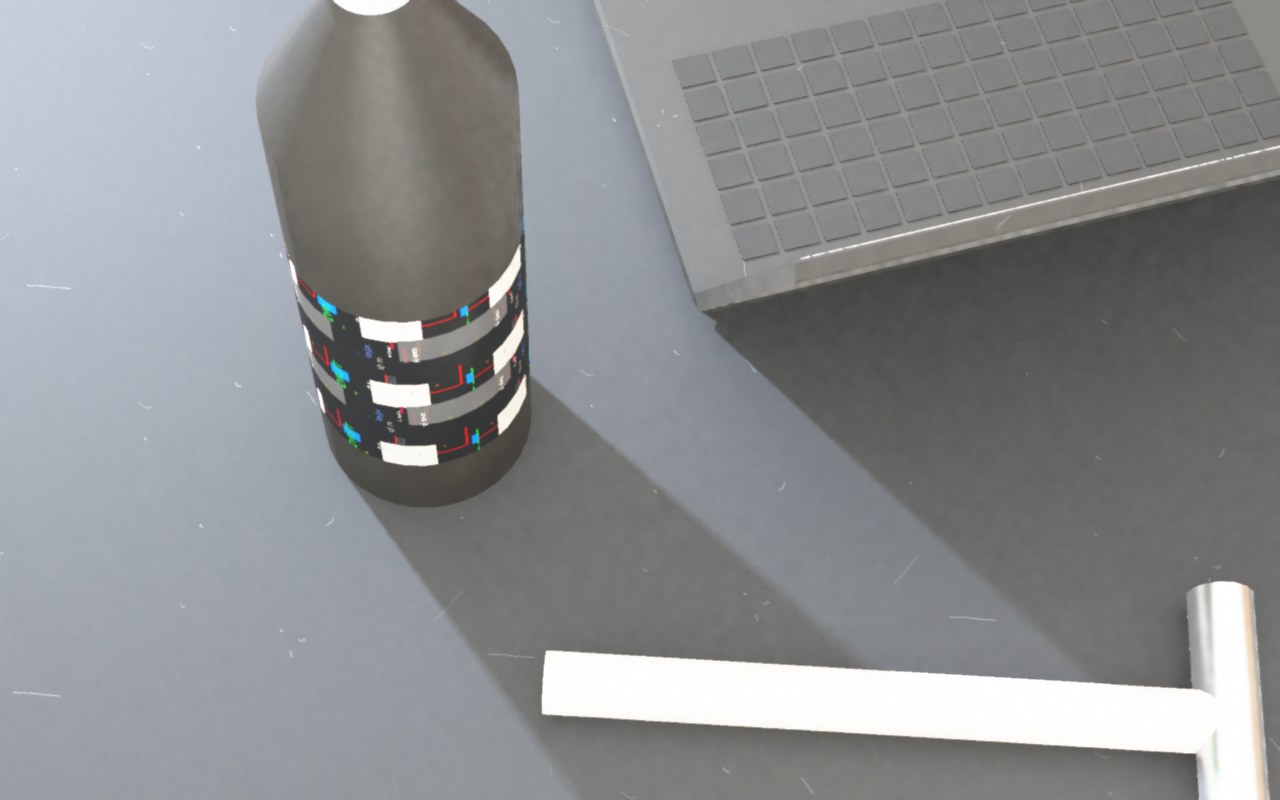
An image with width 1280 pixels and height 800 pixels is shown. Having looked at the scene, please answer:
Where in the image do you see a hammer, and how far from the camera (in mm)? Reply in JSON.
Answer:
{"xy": [963, 701], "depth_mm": 884}

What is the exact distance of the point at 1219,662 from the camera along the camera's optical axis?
89.4 cm

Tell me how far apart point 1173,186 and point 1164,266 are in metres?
0.200

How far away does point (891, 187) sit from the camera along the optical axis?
39.80 inches

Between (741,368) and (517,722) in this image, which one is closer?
(517,722)

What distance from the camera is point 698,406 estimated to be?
3.184 feet

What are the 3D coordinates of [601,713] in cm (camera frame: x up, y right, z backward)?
(-12.3, -1.5, -88.9)

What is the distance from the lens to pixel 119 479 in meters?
0.948

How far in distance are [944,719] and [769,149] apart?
0.279 m

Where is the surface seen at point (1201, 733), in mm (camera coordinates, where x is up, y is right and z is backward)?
(-130, 219, -883)

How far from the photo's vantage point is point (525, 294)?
0.868 m

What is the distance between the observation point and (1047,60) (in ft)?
3.427

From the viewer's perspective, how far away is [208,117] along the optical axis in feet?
3.393

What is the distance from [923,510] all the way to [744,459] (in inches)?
3.07

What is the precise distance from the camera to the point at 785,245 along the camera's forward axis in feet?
3.262

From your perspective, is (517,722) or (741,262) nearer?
(517,722)

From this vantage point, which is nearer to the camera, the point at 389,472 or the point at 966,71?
the point at 389,472

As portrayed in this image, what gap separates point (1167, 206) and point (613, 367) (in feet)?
0.867
